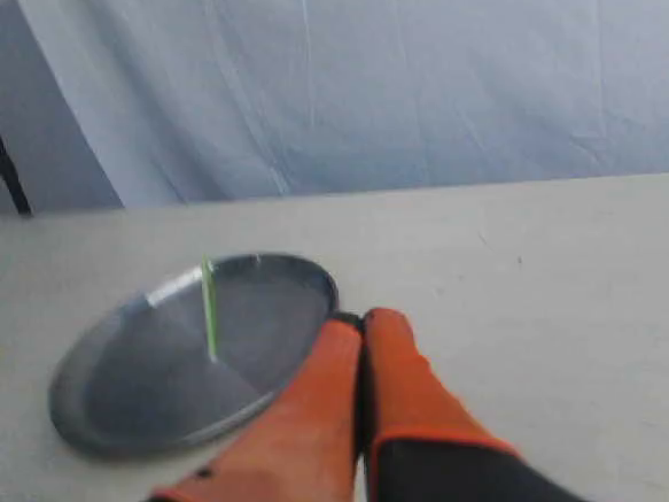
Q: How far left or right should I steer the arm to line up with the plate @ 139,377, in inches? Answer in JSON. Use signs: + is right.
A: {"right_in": -7.6}
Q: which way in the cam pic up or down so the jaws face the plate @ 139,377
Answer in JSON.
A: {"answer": "down"}
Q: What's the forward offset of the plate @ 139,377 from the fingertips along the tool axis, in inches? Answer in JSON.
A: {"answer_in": 12.3}
